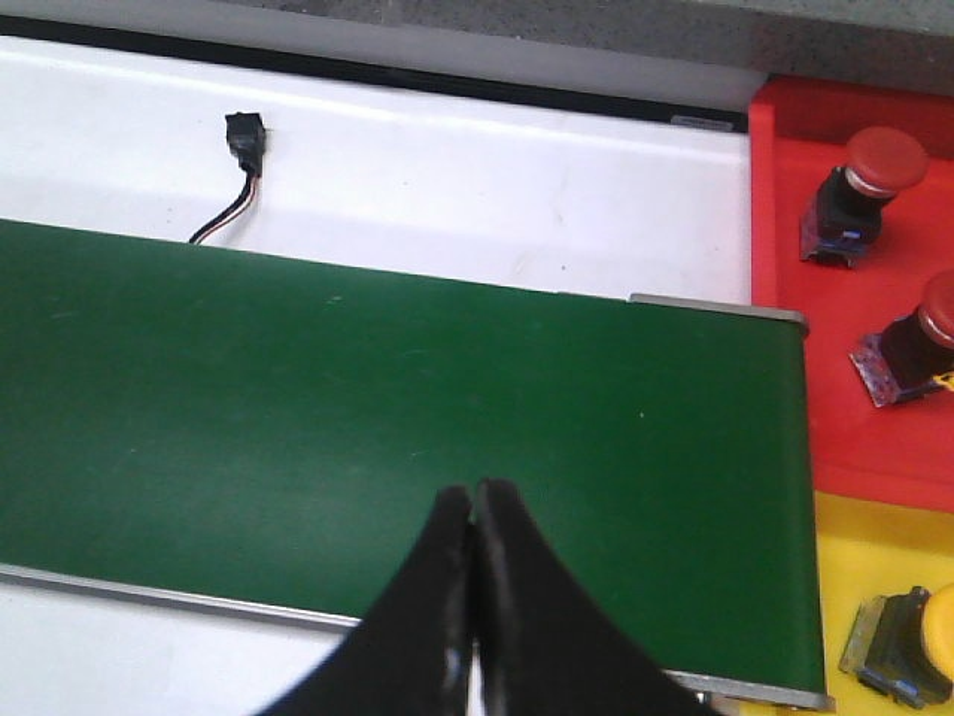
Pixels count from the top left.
Input: Could the gripper sweep through the whole left half of the photo and hit the round red-capped push button at pixel column 889, row 160?
Output: no
Input: Would a rule saying the gripper must be to the left of the yellow button at pixel column 939, row 610, in the camera's view, be satisfied?
Output: yes
Input: One statement says the red plastic tray at pixel column 889, row 454 is right of the image centre; another says it is left. Which should be accepted, the second or the first?
Output: the first
